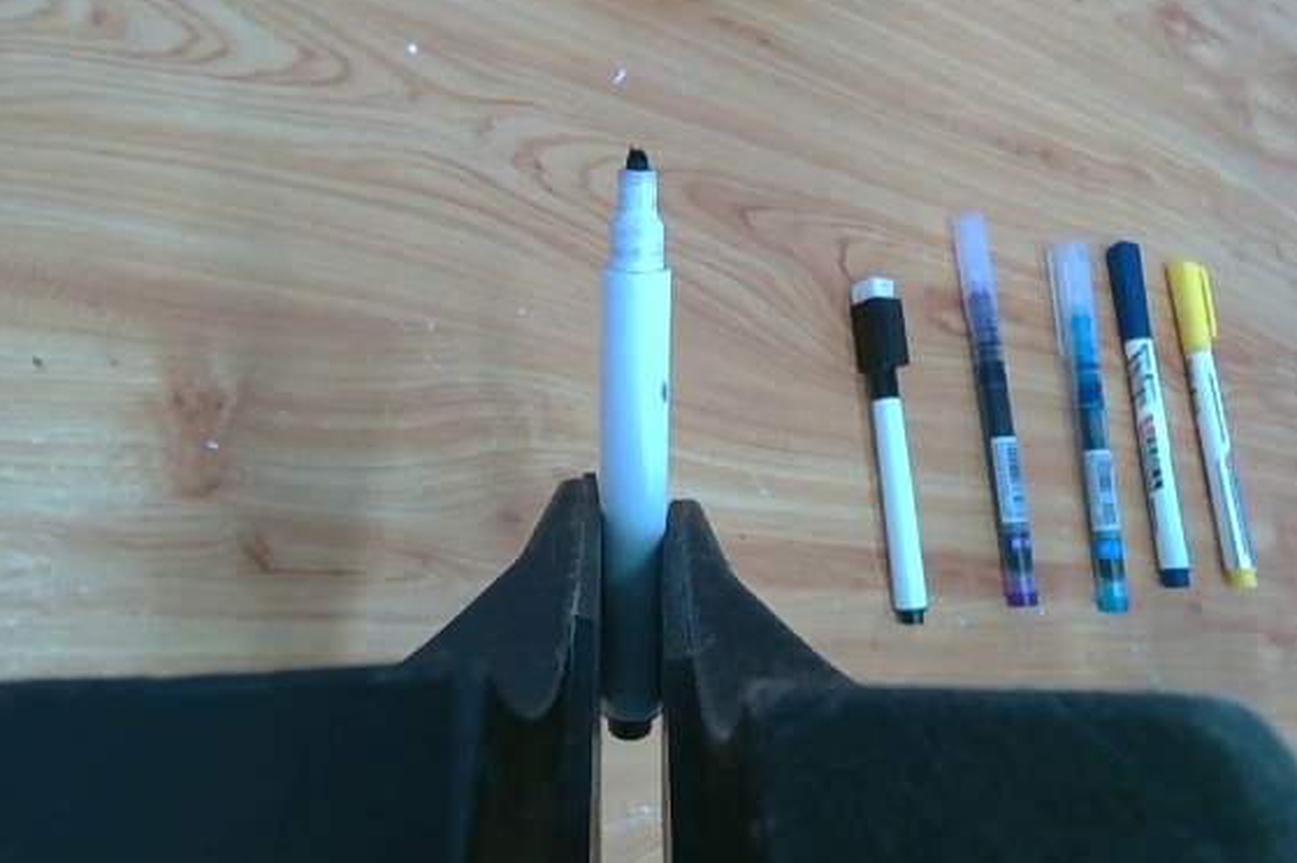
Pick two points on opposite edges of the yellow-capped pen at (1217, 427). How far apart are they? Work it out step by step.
True span ≈ 13.9 cm
Edge pixels: (1185, 262), (1248, 586)
Span in the image = √((1248 - 1185)² + (586 - 262)²) = 330 px
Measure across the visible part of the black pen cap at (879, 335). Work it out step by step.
True span ≈ 4.0 cm
Edge pixels: (872, 277), (888, 399)
Span in the image = √((888 - 872)² + (399 - 277)²) = 123 px
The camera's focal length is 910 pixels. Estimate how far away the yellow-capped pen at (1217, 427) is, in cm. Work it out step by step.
Depth = focal length · true span / span in the image = 910 · 13.9 / 330 = 38.3 cm
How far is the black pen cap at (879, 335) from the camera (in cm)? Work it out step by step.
Depth = focal length · true span / span in the image = 910 · 4.0 / 123 = 29.6 cm
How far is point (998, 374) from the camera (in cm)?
31.9
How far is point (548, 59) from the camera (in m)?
0.266
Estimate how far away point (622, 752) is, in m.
0.105
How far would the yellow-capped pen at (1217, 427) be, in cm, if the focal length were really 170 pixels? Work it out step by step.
Depth = focal length · true span / span in the image = 170 · 13.9 / 330 = 7.2 cm
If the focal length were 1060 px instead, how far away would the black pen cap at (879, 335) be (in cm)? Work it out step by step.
Depth = focal length · true span / span in the image = 1060 · 4.0 / 123 = 34.5 cm
